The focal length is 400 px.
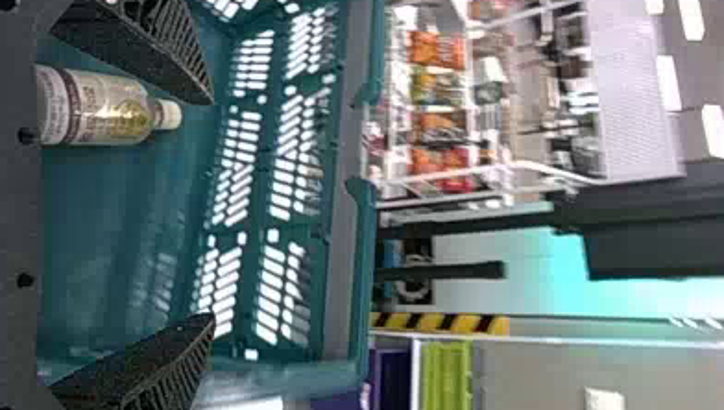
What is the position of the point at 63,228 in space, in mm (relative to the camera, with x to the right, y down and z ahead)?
(-279, 22, 382)

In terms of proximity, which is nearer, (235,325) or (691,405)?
(235,325)

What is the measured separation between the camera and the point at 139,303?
1.396 ft

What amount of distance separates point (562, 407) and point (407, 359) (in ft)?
2.26

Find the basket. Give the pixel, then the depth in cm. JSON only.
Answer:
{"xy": [351, 272], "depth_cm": 35.2}

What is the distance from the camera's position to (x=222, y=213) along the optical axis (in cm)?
47.3

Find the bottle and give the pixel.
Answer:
(108, 106)

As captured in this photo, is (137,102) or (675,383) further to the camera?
(675,383)

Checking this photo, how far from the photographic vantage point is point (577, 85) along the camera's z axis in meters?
6.84

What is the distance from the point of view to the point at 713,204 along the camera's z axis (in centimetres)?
98.3

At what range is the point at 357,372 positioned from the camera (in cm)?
32.3

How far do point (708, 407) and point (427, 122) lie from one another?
58.58 inches

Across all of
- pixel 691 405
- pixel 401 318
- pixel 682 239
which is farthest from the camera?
pixel 401 318

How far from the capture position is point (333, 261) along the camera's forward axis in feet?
1.20

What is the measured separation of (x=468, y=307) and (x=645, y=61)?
1314 millimetres

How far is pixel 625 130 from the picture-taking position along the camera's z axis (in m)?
1.21

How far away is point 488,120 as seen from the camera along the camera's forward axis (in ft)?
4.33

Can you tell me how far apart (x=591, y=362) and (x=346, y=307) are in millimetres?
1756

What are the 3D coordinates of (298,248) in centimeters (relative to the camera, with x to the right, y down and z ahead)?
(-6.2, 4.2, 39.3)
